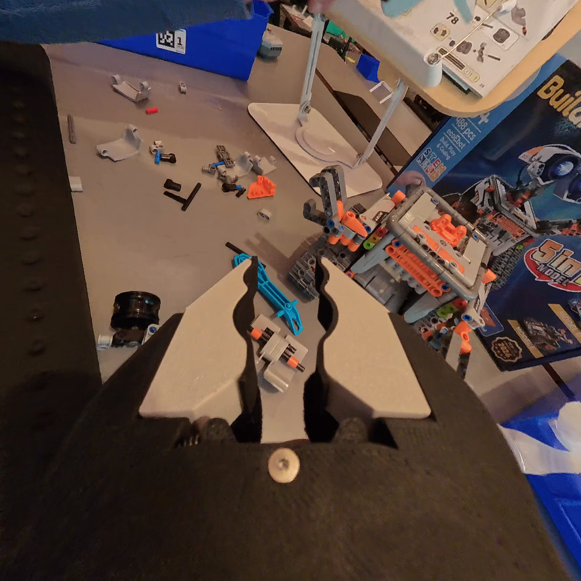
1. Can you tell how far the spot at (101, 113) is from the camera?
0.294 m
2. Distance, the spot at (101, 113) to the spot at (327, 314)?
0.368 m
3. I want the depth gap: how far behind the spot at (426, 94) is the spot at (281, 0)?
1.830 m
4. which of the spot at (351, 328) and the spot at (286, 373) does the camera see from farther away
the spot at (286, 373)
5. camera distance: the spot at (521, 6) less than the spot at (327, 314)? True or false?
false
